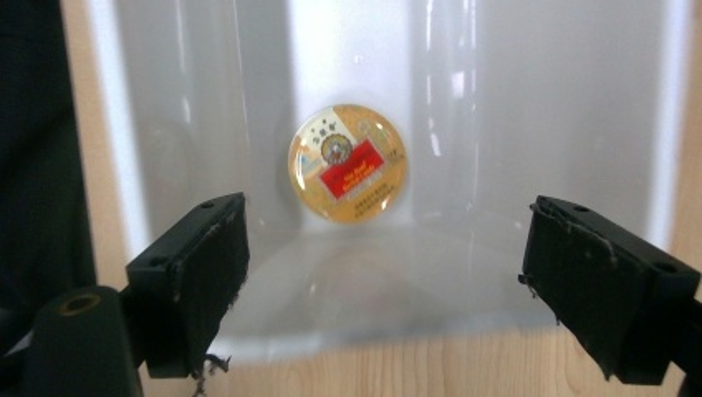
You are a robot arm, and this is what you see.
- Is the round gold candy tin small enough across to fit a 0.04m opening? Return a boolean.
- False
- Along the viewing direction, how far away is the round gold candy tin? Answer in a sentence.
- The camera is 0.22m from the round gold candy tin.
